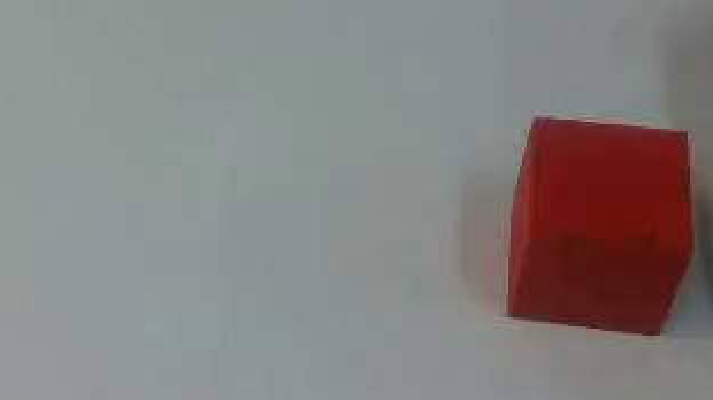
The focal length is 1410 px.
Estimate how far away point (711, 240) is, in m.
0.486
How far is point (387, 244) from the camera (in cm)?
48.7
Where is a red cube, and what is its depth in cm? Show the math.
Pixel: (601, 224)
Edges: (589, 328), (615, 123)
Span in the image = sqrt((615 - 589)**2 + (328 - 123)**2) = 207 px
Physical span ~ 6.7 cm
Depth = focal length * physical span / span in the image = 1410 * 6.7 / 207 = 45.6 cm
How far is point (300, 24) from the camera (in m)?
0.559
